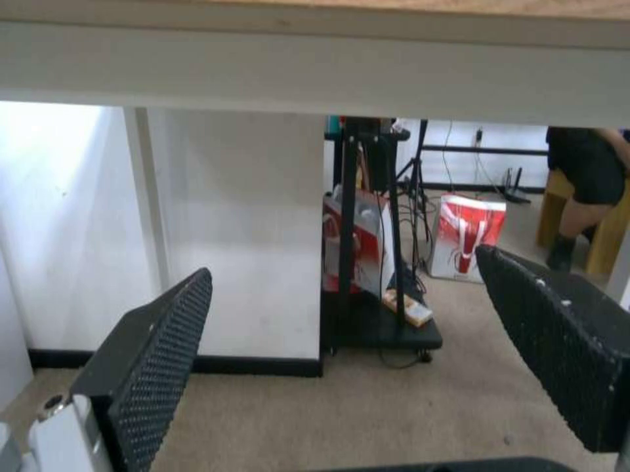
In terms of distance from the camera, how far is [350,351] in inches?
43.32

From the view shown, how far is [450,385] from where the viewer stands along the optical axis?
100.5 centimetres

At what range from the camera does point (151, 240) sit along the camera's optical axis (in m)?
0.773

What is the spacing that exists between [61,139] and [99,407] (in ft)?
3.171

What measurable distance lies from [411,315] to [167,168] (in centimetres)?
84.7

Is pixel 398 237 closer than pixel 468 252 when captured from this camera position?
Yes

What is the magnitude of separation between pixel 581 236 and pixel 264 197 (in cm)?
219.5

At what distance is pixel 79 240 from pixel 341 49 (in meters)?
0.950

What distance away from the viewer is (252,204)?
0.847 meters

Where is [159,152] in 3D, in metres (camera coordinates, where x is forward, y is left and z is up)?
(0.802, 0.397, 0.169)

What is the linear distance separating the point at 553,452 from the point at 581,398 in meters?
1.015

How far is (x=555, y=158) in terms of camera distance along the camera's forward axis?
5.659ft

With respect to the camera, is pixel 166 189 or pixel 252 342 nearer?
pixel 166 189

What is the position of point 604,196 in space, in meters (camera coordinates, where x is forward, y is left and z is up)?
(1.487, -1.351, 0.159)

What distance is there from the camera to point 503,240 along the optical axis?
77.72 inches

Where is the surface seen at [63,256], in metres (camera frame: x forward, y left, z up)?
(0.885, 0.712, -0.031)

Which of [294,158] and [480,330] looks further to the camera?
[480,330]

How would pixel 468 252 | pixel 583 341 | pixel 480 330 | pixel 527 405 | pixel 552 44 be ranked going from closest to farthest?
pixel 583 341 → pixel 552 44 → pixel 527 405 → pixel 480 330 → pixel 468 252

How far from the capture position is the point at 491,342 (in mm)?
1184

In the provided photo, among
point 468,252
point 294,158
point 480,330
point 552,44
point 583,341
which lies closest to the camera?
point 583,341

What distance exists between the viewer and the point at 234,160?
32.01 inches

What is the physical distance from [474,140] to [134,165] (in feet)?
9.233

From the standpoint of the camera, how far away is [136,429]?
7.3 centimetres
